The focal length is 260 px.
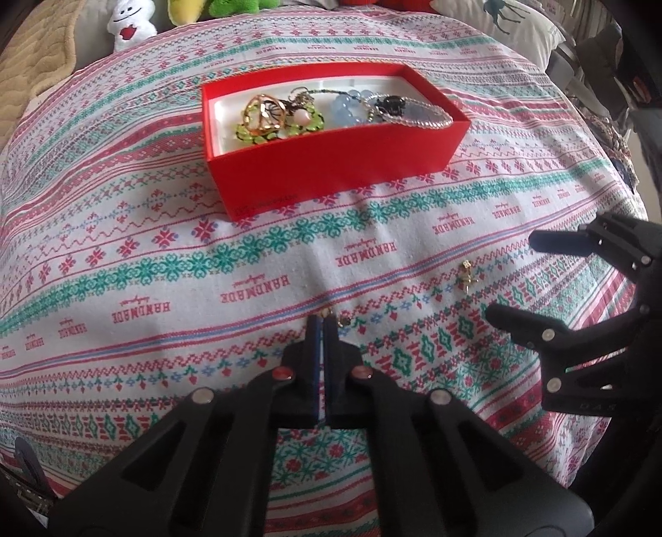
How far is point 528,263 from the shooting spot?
158 mm

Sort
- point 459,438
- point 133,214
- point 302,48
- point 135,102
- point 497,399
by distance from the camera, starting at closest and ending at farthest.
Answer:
point 459,438, point 497,399, point 133,214, point 135,102, point 302,48

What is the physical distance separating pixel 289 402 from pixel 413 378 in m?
0.08

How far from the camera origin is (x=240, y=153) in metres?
0.11

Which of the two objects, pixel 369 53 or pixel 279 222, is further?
pixel 369 53

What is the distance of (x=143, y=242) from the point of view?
0.456 ft

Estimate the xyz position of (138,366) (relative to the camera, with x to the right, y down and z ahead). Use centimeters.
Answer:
(-10.4, 6.1, 10.9)

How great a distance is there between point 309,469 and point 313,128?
0.636ft

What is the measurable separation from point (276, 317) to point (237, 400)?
0.07m

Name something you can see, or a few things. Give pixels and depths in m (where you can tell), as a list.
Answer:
- bedspread [123,256]: 0.130 m
- small gold earring [327,312]
- beige blanket [29,74]
- red box [331,165]: 0.146 m

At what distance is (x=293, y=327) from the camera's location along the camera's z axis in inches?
5.26

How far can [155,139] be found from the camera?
0.17m

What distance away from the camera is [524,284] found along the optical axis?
14.7cm

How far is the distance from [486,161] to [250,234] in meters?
0.23

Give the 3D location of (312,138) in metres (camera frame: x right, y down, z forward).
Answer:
(-0.004, -0.063, 0.121)

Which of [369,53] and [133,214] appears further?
[369,53]

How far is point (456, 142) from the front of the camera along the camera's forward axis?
16.1 cm

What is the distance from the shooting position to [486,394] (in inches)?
4.49
